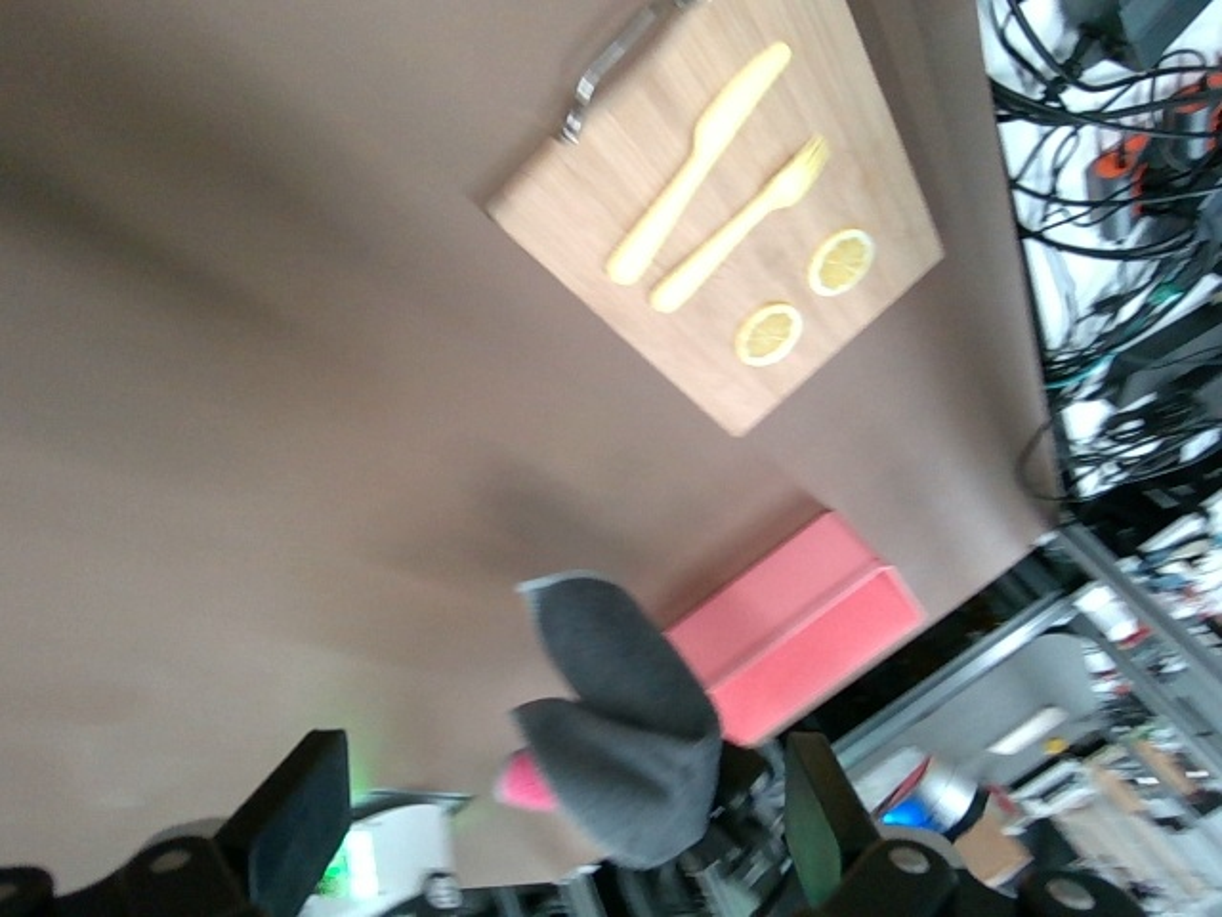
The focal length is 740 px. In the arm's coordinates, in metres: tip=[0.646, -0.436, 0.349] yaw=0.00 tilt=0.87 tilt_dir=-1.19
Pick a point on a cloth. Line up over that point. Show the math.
Cloth: pixel (621, 734)
Where the gripper would land: (309, 111)
Gap right in the picture ~ 0.058 m
Gap up in the picture ~ -0.323 m
Picture right, in the arm's axes = (cos(yaw), sin(yaw)) = (cos(0.00), sin(0.00)) = (1.000, 0.000)
Picture up, in the arm's axes = (-sin(yaw), cos(yaw)) = (0.000, 1.000)
Move = gap right * picture right + gap up * picture up = 0.058 * (1.000, 0.000) + (-0.323) * (0.000, 1.000) = (0.058, -0.323) m
New position = tip + move = (0.646, -0.436) + (0.058, -0.323) = (0.704, -0.759) m
Distance to move = sqrt(0.058**2 + (-0.323)**2) = 0.328 m
Already lined up (within 0.02 m)? 0.328 >= 0.02, so no
